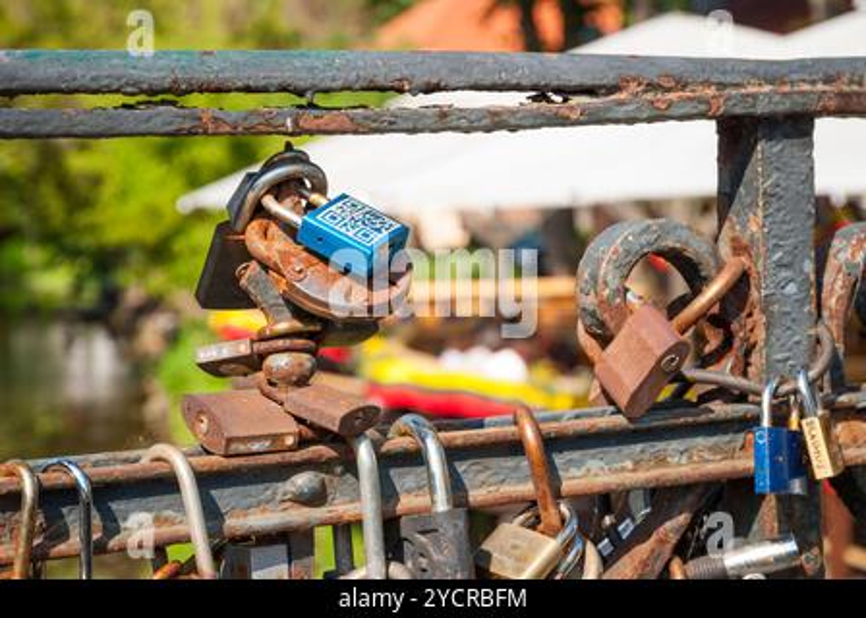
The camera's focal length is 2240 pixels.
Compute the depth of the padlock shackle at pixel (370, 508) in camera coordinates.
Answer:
The depth is 861 millimeters.
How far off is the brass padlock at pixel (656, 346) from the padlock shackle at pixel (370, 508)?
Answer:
Estimated: 140 millimeters.
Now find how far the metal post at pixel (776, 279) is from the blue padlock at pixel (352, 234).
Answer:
About 208 millimeters apart.
